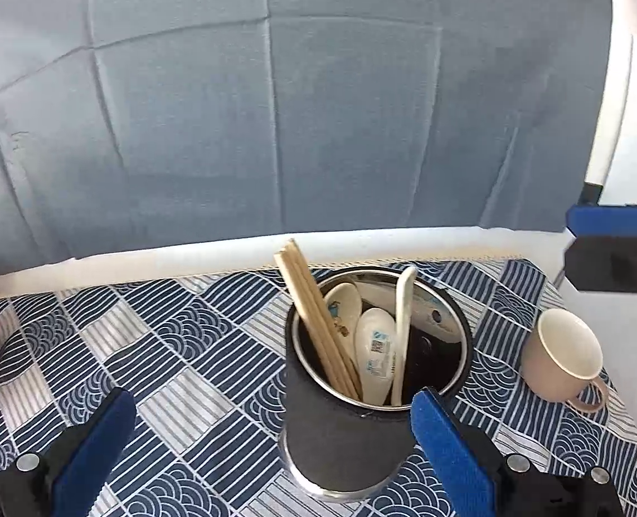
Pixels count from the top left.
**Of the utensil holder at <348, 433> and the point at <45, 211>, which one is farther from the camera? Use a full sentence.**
In terms of distance to the camera, between the point at <45, 211> and the utensil holder at <348, 433> the larger belongs to the point at <45, 211>.

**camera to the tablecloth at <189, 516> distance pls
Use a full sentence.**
The distance from the camera to the tablecloth at <189, 516> is 209 mm.

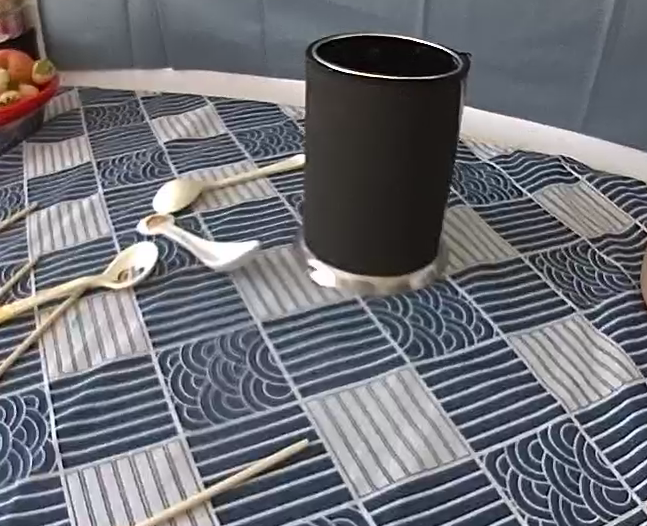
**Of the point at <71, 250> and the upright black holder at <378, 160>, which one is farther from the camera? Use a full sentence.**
In terms of distance to the camera, between the upright black holder at <378, 160> and the point at <71, 250> the larger belongs to the point at <71, 250>.

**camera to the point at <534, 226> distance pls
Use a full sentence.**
The distance from the camera to the point at <534, 226> is 525 mm.

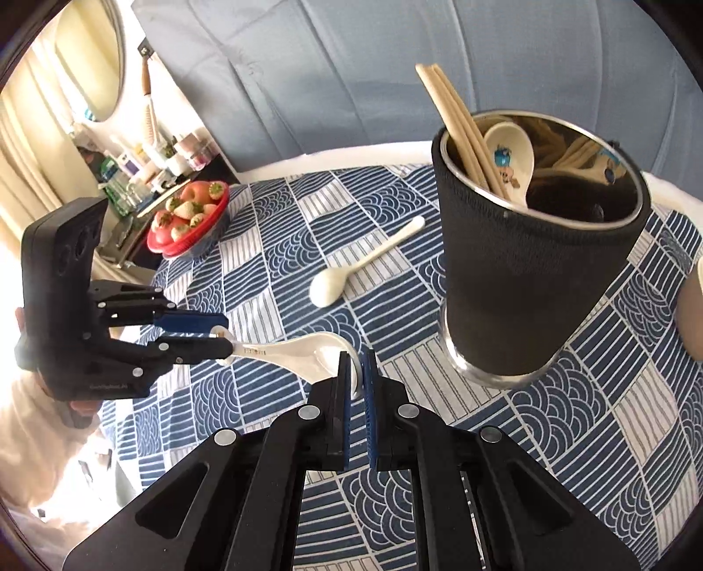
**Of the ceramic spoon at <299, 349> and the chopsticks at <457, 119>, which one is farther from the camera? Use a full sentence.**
In terms of distance to the camera, between the chopsticks at <457, 119> and the ceramic spoon at <299, 349> the larger belongs to the ceramic spoon.

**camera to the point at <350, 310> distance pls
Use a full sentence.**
The distance from the camera to the point at <350, 310> is 265 mm.

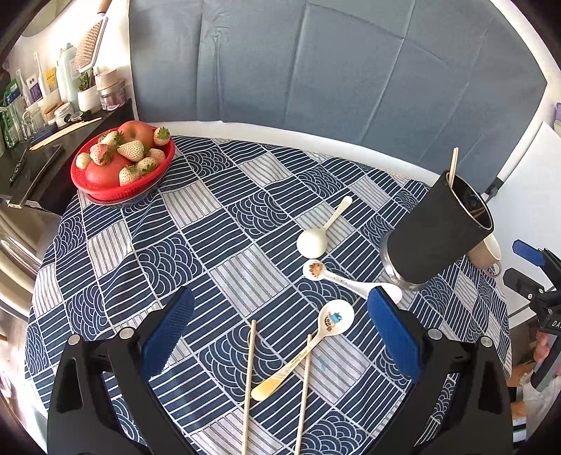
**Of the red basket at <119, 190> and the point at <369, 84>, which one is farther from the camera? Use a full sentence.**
In terms of distance to the camera, between the point at <369, 84> and the red basket at <119, 190> the larger belongs to the point at <369, 84>.

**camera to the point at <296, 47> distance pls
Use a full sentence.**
The distance from the camera to the point at <296, 47> is 308 mm.

